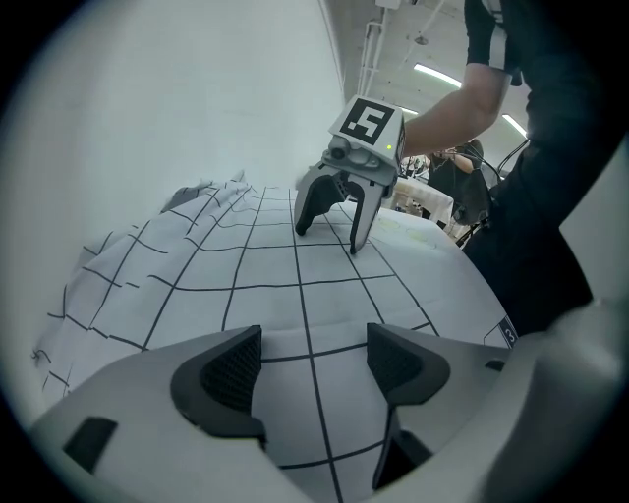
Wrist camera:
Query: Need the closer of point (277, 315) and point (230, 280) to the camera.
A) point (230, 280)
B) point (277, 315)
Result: B
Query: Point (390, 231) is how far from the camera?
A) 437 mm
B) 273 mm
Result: B
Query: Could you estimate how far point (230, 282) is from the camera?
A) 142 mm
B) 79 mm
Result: A
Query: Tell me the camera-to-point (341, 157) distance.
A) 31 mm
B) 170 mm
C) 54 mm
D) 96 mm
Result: B
